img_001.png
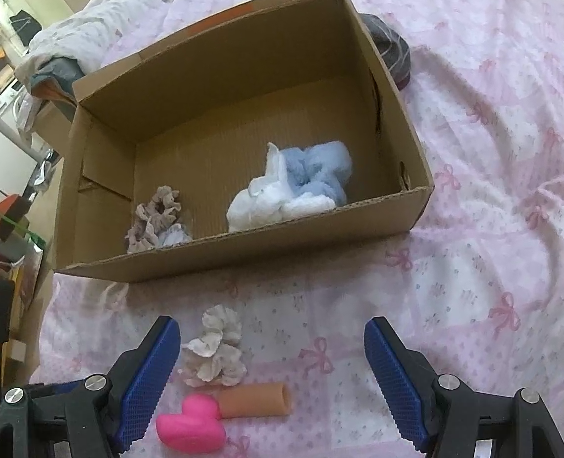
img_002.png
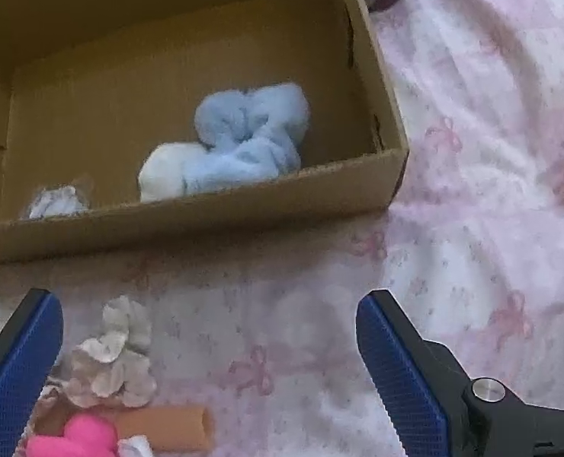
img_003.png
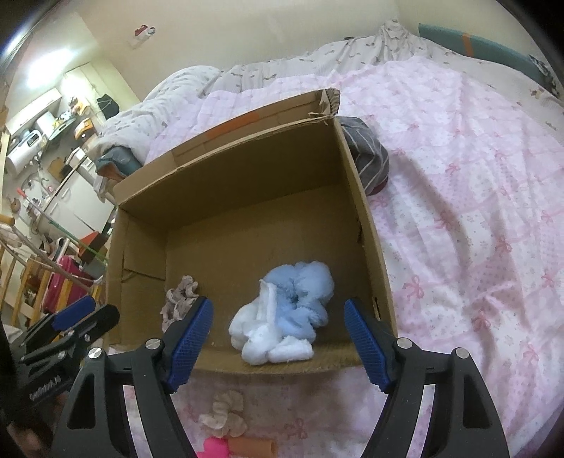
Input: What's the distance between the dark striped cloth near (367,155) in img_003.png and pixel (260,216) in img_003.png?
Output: 151 mm
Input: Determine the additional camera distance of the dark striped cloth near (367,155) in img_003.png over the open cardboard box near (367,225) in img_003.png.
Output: 93 mm
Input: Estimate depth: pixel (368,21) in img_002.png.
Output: 188 mm
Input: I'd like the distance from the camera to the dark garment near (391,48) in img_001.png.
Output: 262 mm
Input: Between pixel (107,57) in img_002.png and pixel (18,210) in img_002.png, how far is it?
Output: 136 mm
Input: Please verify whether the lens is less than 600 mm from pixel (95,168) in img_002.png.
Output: yes
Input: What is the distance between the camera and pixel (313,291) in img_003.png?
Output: 173 mm
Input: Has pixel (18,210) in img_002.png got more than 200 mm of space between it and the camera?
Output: yes
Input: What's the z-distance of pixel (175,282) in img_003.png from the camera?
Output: 281 mm
